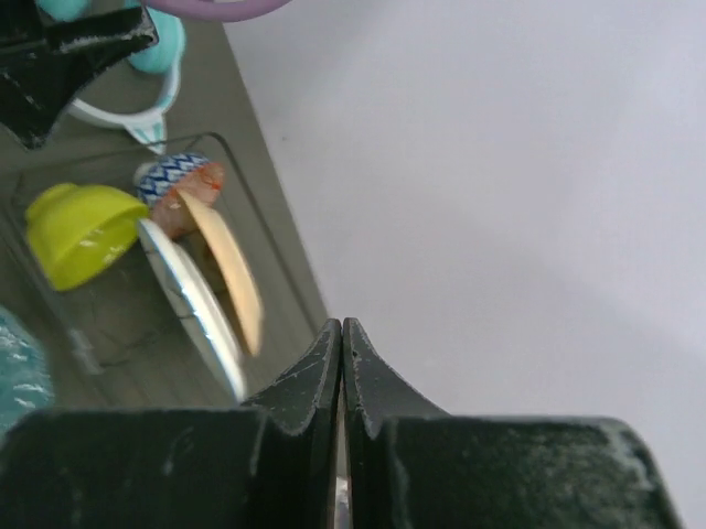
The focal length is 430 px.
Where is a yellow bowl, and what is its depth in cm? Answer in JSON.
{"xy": [82, 226], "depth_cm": 35.0}
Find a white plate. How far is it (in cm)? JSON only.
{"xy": [170, 263], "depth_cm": 36.8}
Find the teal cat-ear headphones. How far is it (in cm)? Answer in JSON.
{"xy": [146, 126], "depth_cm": 52.8}
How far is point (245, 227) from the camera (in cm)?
66.5
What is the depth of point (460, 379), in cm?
71.3
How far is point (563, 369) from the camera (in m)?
0.625
